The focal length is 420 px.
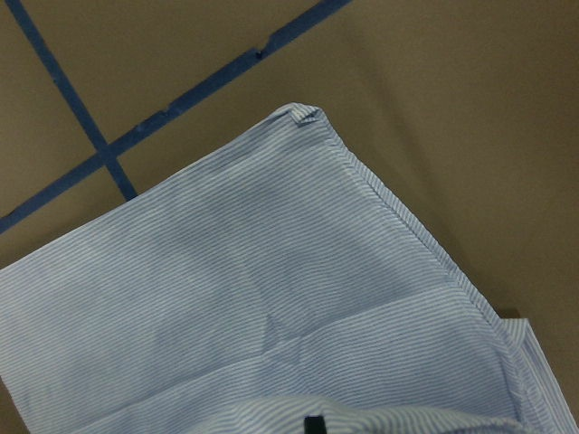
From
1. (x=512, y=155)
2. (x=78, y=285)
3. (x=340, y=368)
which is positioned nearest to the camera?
(x=512, y=155)

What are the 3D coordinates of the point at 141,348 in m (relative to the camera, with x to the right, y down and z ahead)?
(-0.105, 0.093, 0.293)

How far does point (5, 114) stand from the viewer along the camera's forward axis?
11.38 inches

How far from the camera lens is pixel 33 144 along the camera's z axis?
0.29 meters

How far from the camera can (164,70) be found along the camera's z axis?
26.9 cm

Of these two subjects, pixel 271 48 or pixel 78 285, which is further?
pixel 78 285

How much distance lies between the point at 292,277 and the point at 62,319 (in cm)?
17.2

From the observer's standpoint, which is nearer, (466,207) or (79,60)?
(466,207)

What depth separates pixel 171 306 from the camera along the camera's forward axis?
0.935ft

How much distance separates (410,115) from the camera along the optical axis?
0.815 feet

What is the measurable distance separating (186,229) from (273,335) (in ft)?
0.30

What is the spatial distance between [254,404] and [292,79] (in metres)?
0.18

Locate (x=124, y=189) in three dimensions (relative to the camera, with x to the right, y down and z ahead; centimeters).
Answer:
(-11.4, -1.8, 28.8)

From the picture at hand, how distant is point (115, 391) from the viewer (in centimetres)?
30.2

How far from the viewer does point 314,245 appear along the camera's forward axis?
26.0 cm

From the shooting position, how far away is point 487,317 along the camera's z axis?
0.821 feet

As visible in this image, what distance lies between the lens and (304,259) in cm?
26.1

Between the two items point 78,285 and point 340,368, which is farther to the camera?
point 78,285

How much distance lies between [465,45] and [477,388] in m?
0.21

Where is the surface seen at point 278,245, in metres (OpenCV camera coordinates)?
(-0.008, 0.019, 0.259)

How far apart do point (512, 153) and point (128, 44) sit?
9.70 inches

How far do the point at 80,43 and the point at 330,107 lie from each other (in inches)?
6.69

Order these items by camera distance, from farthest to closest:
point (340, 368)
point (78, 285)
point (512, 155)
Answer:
point (78, 285)
point (340, 368)
point (512, 155)
